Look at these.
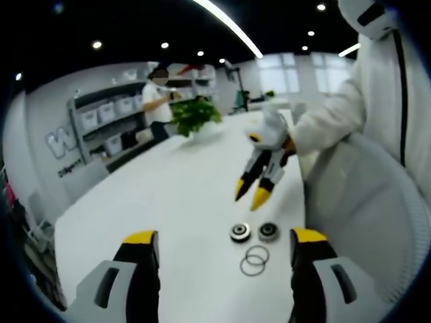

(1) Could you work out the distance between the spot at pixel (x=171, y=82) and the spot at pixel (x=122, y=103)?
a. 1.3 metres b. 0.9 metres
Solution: a
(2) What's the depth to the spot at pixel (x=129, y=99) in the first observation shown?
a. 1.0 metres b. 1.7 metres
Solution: b
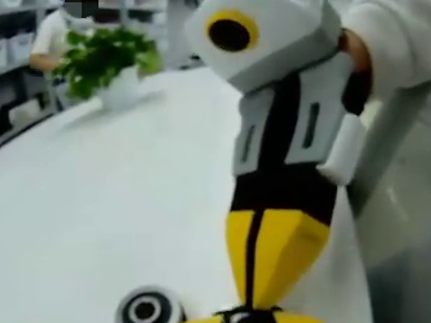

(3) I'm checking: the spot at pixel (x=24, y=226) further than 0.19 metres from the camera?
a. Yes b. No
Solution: a
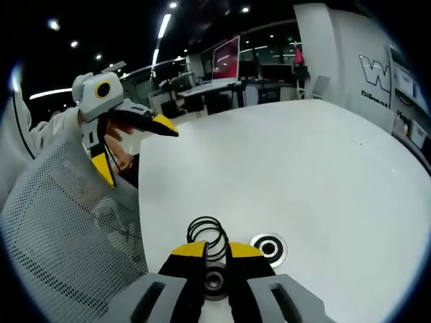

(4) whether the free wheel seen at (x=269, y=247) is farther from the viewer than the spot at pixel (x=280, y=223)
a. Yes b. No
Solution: b
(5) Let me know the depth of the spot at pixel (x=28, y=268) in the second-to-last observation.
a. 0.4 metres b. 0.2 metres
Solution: b
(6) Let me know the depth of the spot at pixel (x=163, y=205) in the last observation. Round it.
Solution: 0.2 metres
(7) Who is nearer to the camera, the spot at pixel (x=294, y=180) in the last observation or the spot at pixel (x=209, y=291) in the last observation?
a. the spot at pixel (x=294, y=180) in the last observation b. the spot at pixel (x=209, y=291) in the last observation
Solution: b
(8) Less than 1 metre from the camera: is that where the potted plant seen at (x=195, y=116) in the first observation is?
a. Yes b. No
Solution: a
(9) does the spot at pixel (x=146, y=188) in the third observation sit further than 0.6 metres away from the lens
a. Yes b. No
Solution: b
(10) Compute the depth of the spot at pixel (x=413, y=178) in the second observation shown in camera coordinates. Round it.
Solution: 0.2 metres
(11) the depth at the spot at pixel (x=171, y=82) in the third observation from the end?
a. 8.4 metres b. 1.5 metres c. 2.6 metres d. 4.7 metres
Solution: c
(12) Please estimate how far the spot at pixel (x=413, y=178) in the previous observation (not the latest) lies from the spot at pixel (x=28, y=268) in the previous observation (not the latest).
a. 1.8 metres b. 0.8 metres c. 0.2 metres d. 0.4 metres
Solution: d
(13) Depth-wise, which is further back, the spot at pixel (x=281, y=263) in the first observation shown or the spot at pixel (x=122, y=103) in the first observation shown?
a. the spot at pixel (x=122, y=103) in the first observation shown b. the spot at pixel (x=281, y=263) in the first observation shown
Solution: a
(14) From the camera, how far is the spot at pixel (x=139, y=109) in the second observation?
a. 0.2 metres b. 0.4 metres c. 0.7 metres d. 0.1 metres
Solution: c
